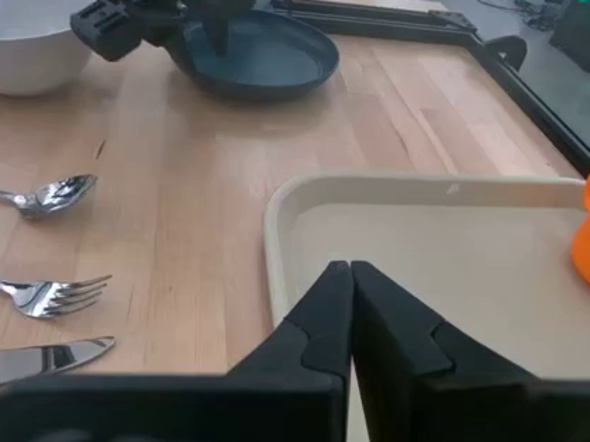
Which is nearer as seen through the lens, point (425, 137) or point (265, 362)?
point (265, 362)

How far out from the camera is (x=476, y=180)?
0.402 meters

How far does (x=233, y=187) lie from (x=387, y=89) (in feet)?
0.877

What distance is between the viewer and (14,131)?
393 millimetres

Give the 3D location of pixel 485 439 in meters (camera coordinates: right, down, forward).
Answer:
(0.019, 0.021, 0.044)

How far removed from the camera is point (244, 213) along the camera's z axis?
36.3cm

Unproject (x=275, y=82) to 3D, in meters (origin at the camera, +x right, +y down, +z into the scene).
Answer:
(-0.021, -0.152, 0.497)

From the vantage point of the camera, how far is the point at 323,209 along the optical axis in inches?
14.78

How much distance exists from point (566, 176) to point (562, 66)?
303.8 cm

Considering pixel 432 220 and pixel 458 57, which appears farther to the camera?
pixel 458 57

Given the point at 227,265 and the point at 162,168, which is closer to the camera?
the point at 227,265

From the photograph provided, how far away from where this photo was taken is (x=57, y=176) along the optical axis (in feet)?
1.184

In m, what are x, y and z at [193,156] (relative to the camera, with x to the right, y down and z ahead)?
(-0.089, -0.057, 0.403)

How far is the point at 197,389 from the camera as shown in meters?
0.034

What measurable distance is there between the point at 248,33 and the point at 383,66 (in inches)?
7.07

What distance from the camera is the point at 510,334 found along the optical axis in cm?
31.3

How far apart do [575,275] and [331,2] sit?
52.6cm

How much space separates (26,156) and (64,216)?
0.081 metres

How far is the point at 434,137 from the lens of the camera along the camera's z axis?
48.6cm

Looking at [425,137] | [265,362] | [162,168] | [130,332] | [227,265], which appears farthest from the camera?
[425,137]

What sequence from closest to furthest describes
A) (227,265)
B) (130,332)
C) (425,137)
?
(130,332) < (227,265) < (425,137)

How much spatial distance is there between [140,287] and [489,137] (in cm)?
40.2

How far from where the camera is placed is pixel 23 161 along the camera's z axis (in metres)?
0.369
